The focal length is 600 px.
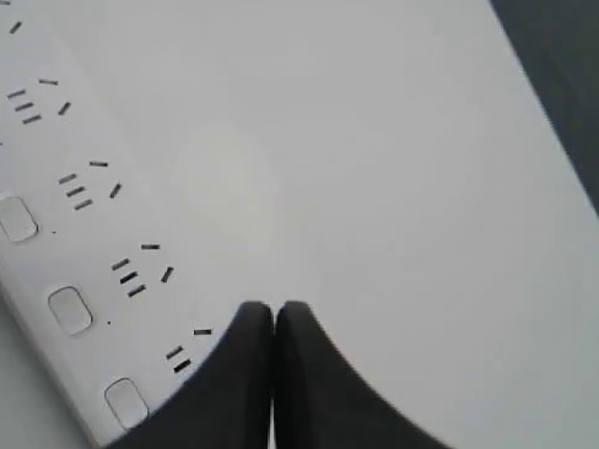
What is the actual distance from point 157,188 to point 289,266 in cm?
7.8

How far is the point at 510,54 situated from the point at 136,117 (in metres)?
0.278

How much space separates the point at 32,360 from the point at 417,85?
0.277 m

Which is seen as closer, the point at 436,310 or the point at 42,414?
the point at 42,414

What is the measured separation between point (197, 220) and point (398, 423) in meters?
0.233

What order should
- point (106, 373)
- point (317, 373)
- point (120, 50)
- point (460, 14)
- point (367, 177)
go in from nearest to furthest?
point (317, 373) < point (106, 373) < point (120, 50) < point (367, 177) < point (460, 14)

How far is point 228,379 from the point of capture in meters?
0.085

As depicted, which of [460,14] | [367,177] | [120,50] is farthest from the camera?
[460,14]

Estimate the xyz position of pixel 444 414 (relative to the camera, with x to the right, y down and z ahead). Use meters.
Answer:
(0.076, 0.100, 0.329)

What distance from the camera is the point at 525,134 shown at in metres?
0.421

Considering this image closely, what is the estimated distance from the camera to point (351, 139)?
35.6 centimetres

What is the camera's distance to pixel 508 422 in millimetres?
345

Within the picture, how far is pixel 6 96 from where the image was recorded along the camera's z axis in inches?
9.70

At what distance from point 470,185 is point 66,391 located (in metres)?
0.266

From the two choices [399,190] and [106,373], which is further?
[399,190]

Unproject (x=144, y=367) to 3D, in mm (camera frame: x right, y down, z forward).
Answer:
(-61, 56, 237)

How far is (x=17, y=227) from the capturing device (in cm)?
23.3

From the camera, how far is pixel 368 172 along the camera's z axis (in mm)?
354

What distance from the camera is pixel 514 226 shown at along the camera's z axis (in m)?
0.391

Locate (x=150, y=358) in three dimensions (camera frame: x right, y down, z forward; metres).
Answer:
(-0.059, 0.053, 0.239)

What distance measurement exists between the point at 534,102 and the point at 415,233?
0.155 metres

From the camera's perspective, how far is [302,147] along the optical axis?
13.34 inches

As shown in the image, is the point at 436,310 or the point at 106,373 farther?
the point at 436,310
